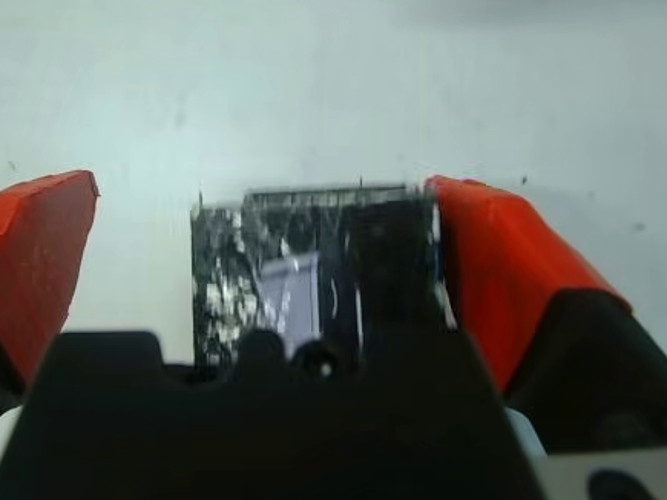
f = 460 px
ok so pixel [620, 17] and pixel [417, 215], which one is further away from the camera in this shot Pixel [620, 17], it's more distant.
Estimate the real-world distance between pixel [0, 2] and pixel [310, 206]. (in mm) 189 mm
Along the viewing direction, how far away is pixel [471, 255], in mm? Around 101 mm.
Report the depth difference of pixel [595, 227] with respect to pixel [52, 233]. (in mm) Looks like 58 mm.
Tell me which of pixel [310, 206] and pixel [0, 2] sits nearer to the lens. Pixel [310, 206] sits closer.
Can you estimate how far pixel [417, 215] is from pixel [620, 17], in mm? ~120 mm
